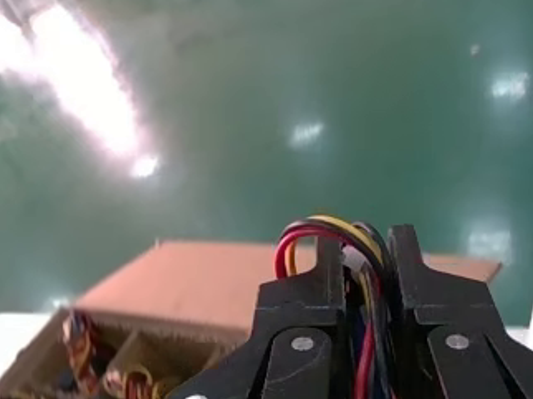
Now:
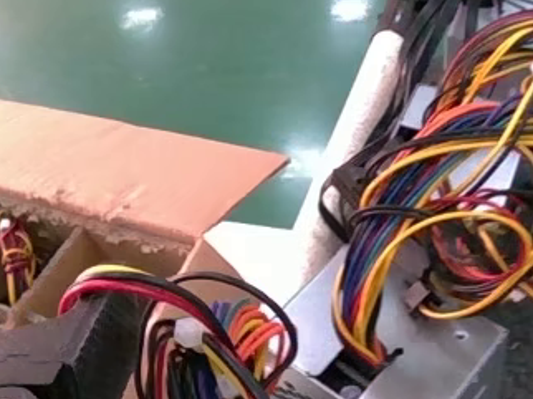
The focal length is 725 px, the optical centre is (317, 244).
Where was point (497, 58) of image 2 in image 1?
out of view
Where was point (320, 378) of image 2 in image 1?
out of view
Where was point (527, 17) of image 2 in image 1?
out of view
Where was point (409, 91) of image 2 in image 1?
out of view
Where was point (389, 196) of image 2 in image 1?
out of view
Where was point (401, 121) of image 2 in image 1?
out of view
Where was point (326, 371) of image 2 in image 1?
out of view
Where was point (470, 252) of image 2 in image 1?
out of view
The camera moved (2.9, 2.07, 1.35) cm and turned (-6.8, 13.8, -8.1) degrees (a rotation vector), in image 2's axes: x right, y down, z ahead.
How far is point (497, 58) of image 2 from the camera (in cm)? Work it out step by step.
Same point in image 1: out of view, so can't triangulate
Depth ≈ 34.6 cm
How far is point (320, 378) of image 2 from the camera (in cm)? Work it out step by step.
Same point in image 1: out of view, so can't triangulate
Depth ≈ 29.7 cm
